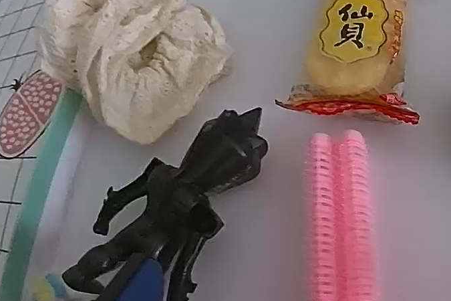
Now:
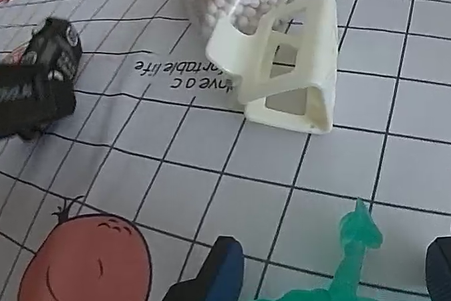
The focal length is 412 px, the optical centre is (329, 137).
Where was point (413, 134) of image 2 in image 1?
out of view
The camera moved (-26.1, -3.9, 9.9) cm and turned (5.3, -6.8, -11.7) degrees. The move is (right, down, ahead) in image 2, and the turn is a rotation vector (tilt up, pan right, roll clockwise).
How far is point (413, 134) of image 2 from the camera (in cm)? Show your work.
Same point in image 1: out of view, so can't triangulate
Depth ≈ 15.6 cm
